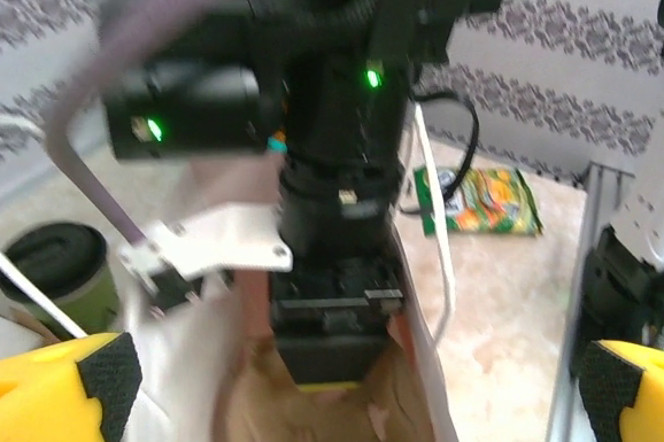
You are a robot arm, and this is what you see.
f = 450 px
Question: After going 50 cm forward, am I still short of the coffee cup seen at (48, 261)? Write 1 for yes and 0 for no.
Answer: 0

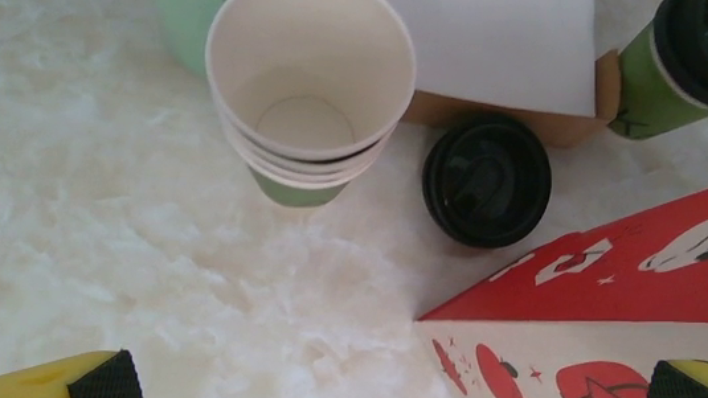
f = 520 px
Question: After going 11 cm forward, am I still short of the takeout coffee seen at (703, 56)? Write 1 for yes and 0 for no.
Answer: 1

